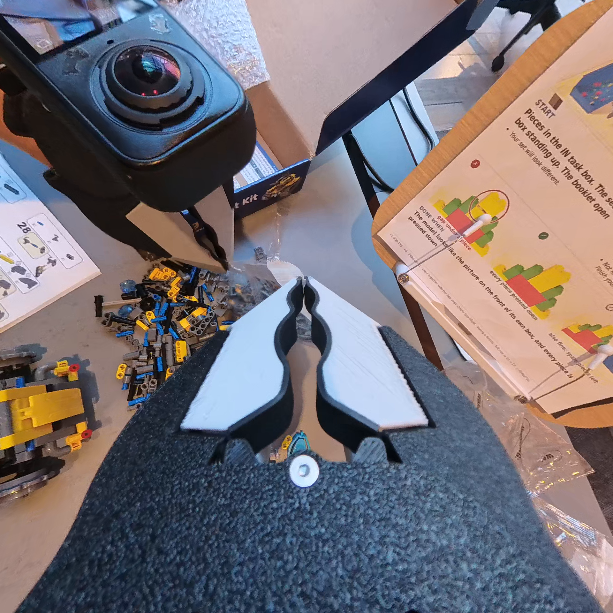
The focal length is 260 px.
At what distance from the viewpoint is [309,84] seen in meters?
0.320

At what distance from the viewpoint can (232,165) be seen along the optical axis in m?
0.082

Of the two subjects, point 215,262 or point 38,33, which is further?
point 215,262

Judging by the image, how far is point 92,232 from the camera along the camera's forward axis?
30.1 centimetres

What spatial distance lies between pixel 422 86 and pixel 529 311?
5.845 ft

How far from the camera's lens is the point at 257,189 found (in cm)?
30.1

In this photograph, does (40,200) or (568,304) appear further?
(40,200)

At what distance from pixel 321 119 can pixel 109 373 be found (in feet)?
1.256

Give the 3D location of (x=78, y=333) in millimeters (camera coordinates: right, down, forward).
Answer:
(-247, 29, 278)

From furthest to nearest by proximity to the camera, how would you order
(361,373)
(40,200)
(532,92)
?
(40,200)
(532,92)
(361,373)

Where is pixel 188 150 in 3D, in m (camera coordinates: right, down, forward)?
(-0.031, -0.041, 0.068)

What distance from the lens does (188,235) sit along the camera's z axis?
17.8cm

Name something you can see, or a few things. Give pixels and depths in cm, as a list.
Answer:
- instruction booklet (30, 252): 28.2 cm
- open cardboard box (275, 132): 35.0 cm
- printed sheet (517, 232): 23.2 cm
- half-built yellow vehicle (40, 408): 20.1 cm
- bag (262, 280): 17.9 cm

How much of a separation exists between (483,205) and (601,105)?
8.5cm

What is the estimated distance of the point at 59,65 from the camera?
0.063 meters

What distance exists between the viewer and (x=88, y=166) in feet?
0.386

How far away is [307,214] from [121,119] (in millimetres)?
316

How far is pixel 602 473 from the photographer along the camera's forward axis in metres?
1.147
